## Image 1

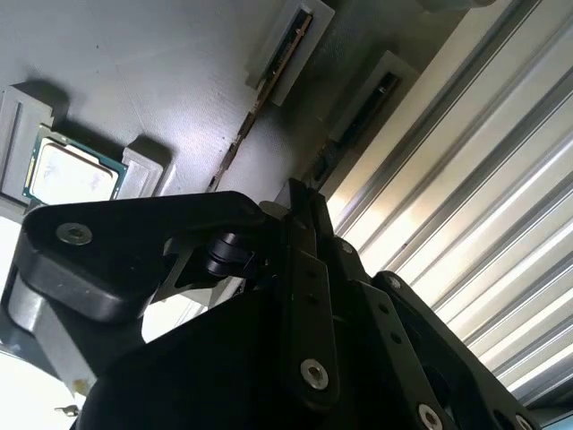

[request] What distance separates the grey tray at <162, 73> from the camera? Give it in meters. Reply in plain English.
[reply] The distance from the camera to the grey tray at <162, 73> is 0.141 m.
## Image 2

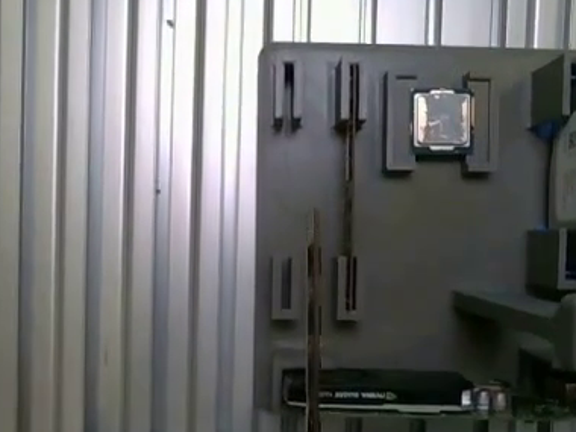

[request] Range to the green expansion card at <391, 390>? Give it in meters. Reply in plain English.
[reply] The green expansion card at <391, 390> sits 0.277 m from the camera.
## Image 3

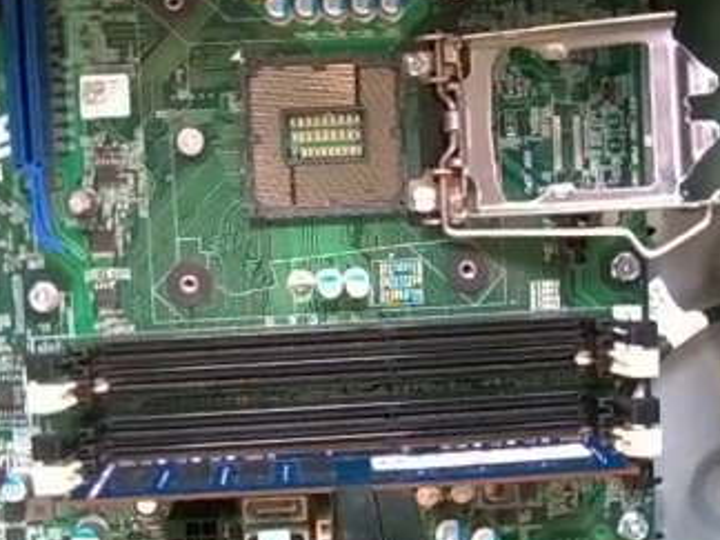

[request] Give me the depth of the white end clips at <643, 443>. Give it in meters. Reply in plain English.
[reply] The distance from the camera to the white end clips at <643, 443> is 0.229 m.
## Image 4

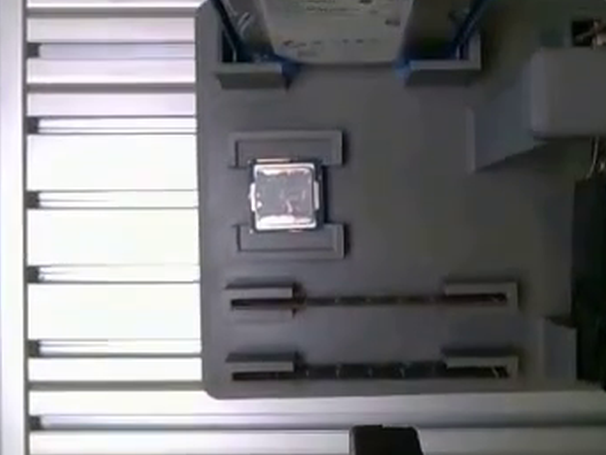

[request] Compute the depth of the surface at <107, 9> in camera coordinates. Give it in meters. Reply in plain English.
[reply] In this image, the depth of the surface at <107, 9> is roughly 0.373 m.
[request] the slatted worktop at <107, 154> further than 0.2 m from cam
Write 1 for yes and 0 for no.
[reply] 1
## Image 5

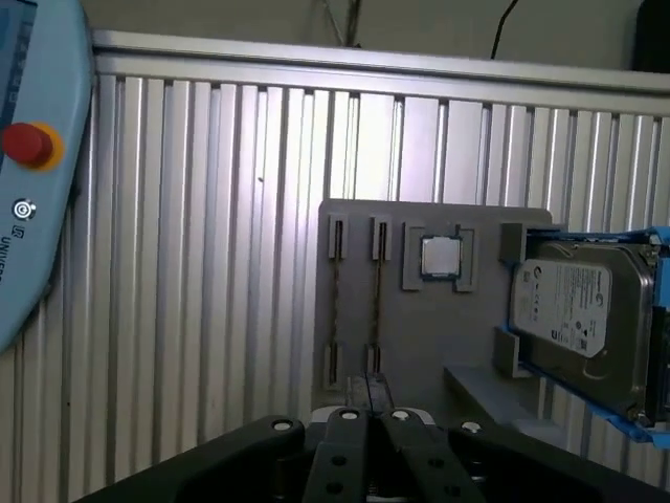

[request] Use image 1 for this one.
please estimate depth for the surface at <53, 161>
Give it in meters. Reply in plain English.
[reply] From where the picture was taken, the surface at <53, 161> is about 0.147 m away.
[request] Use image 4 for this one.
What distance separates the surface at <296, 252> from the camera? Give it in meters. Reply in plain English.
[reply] The surface at <296, 252> sits 0.351 m from the camera.
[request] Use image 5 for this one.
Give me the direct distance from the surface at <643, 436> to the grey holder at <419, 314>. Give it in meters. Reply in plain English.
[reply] The estimated distance from the grey holder at <419, 314> to the surface at <643, 436> is 0.175 m.
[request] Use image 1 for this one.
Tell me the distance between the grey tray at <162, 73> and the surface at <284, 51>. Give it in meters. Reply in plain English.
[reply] Taking depth into account, the grey tray at <162, 73> and the surface at <284, 51> are 0.053 m apart.
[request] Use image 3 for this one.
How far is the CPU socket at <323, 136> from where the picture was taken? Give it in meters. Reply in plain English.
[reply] The CPU socket at <323, 136> appears at a camera distance of 0.234 m.
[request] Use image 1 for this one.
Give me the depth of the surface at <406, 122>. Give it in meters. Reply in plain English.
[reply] From where the picture was taken, the surface at <406, 122> is about 0.157 m away.
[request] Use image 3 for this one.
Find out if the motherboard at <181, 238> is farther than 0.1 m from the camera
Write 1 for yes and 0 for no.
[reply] 1
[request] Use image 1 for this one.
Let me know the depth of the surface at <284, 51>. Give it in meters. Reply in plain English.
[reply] Seen from the camera, the surface at <284, 51> lies at a depth of 0.120 m.
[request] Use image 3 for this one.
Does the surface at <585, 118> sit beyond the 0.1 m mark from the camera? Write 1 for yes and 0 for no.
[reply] 1
